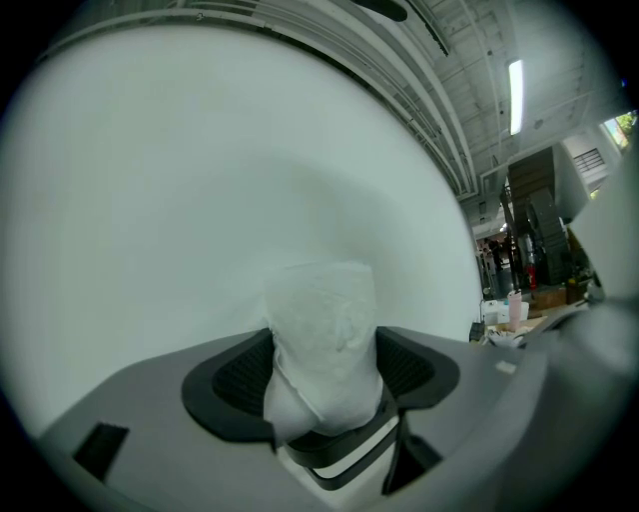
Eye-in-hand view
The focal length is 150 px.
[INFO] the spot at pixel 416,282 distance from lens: 32 centimeters
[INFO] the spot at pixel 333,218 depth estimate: 21 centimeters
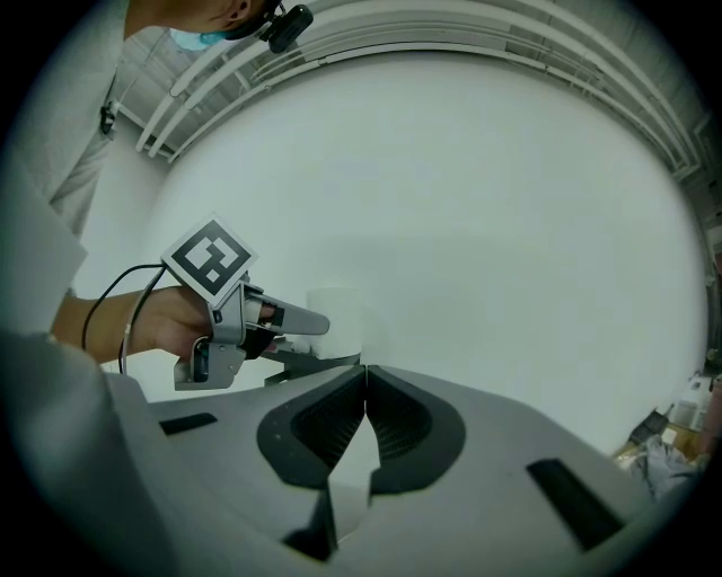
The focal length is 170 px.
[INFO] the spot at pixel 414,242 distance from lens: 31 centimeters
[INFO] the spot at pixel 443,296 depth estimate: 29 centimeters
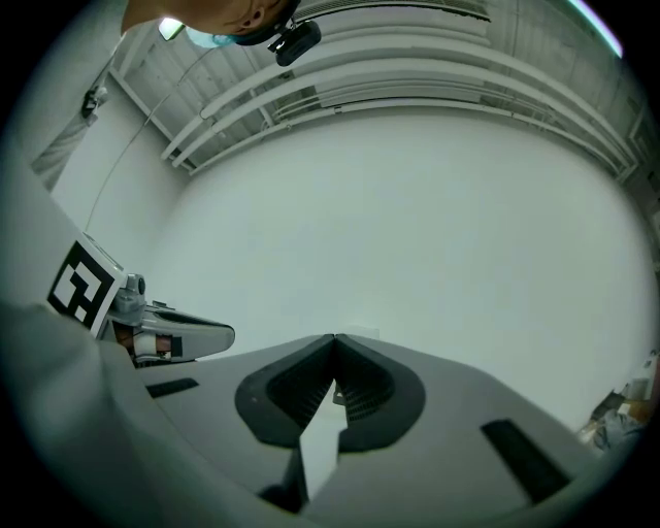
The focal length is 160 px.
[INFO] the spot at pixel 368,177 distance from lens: 60 centimeters
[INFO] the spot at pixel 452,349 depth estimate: 30 centimeters
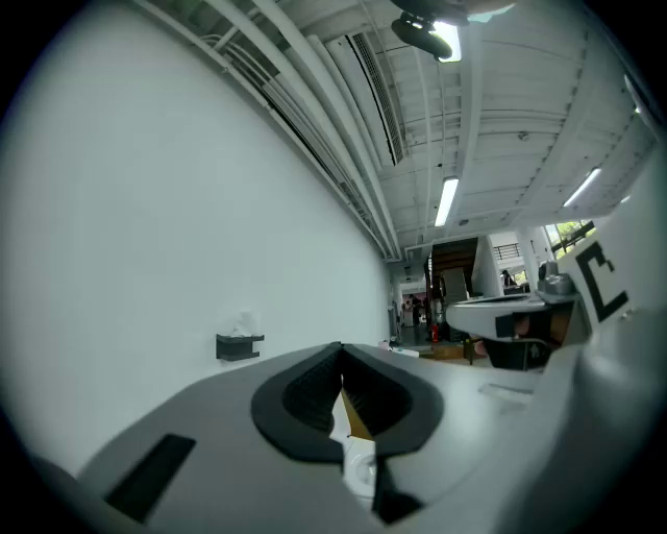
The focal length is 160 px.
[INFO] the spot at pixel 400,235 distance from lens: 351 centimeters
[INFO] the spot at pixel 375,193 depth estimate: 183 centimeters
